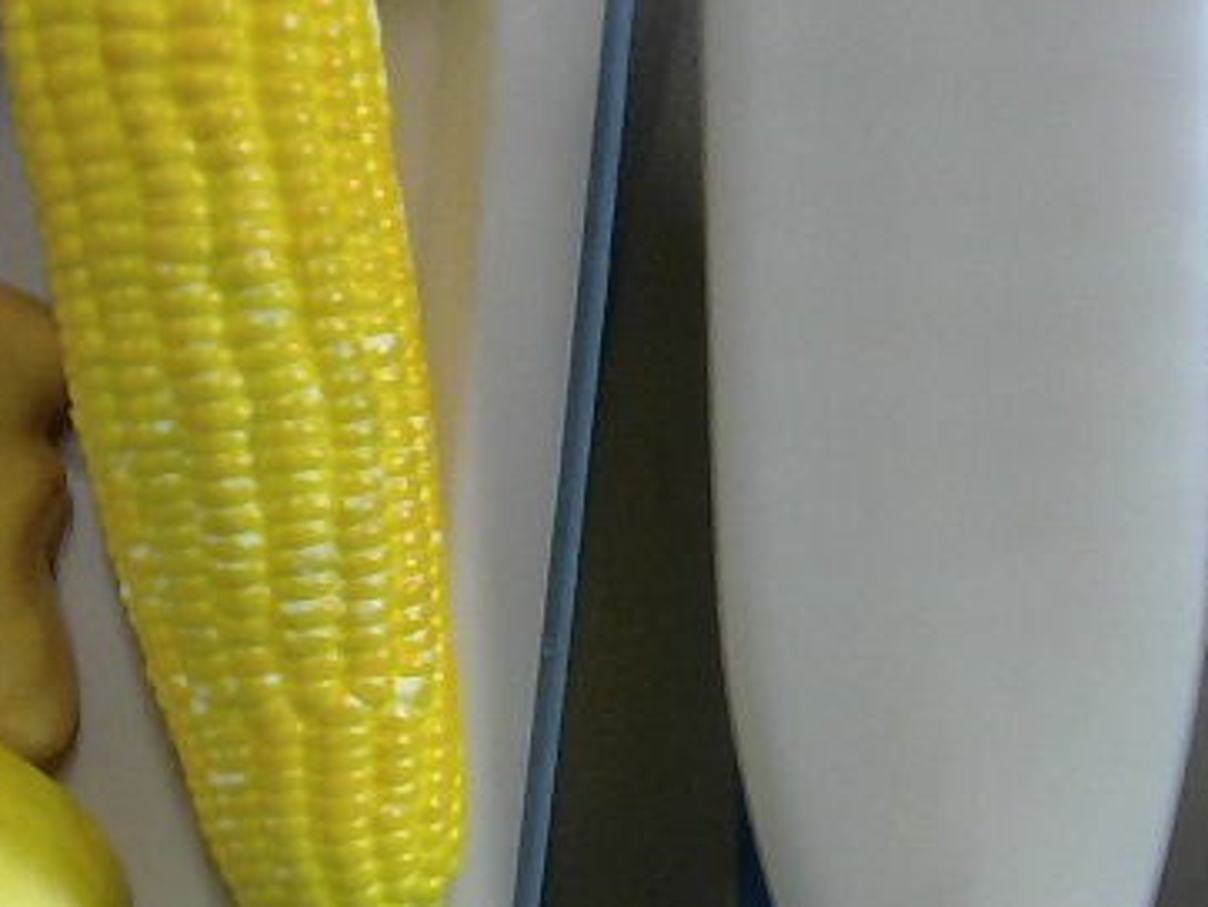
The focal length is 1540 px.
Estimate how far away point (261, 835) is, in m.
0.230
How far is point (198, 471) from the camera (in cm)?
21.2
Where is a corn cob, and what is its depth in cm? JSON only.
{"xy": [191, 51], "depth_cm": 19.8}
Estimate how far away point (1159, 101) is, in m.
0.099
